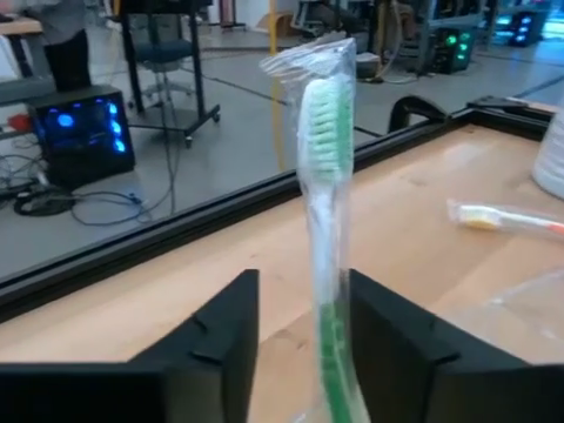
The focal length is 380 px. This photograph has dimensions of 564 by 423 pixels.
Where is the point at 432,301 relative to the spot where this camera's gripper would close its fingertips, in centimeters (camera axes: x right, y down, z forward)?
(9.3, 3.8, 14.1)

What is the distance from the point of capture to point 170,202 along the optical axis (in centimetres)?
195.8

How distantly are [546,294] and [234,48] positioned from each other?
213.47 inches

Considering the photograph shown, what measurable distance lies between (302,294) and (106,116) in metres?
2.157

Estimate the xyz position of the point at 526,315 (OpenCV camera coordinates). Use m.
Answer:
(0.152, 0.065, 0.243)

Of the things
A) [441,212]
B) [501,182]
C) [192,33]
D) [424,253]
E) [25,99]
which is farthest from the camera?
[192,33]

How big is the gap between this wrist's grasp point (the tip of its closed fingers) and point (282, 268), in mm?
166

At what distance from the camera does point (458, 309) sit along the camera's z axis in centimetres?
24.5

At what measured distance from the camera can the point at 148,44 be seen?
2.739m

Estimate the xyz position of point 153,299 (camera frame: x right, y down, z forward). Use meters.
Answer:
(-0.084, 0.057, 0.244)

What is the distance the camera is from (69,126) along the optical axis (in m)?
1.978

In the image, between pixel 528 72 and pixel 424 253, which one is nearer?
pixel 424 253

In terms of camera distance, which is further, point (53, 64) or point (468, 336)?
point (53, 64)

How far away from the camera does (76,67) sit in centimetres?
209.5

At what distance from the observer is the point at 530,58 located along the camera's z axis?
15.379 ft

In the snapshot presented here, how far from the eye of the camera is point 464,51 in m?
4.100

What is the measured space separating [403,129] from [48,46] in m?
2.217

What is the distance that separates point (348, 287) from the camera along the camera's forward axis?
9.7 centimetres

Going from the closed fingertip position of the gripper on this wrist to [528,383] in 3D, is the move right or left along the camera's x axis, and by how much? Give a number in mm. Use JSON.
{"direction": "right", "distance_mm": 22}

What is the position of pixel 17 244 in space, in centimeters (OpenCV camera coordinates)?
(-119.6, 15.1, 163.9)

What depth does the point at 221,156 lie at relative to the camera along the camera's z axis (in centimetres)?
243.5

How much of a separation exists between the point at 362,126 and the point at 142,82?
1868 millimetres

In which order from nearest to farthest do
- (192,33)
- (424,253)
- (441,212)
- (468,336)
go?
(468,336), (424,253), (441,212), (192,33)

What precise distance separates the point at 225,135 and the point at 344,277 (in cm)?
274.1

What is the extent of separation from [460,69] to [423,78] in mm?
483

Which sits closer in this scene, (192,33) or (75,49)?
(75,49)

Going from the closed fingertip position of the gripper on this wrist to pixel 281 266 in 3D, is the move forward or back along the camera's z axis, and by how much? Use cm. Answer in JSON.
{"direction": "forward", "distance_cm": 16.7}
